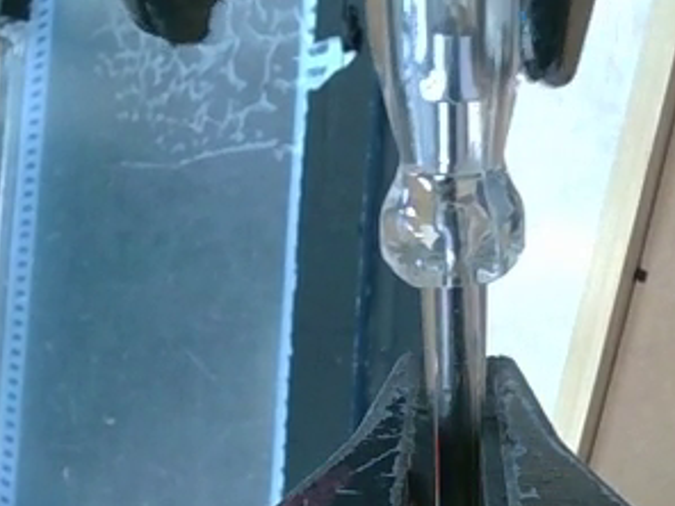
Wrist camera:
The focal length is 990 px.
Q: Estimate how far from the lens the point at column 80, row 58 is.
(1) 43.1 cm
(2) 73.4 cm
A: (2) 73.4 cm
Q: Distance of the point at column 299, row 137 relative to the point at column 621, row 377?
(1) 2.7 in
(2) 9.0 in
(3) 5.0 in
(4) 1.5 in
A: (2) 9.0 in
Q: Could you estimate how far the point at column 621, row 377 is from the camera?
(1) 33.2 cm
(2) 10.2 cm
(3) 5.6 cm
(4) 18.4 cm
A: (1) 33.2 cm
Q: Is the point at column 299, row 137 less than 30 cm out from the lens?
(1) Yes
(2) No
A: (2) No
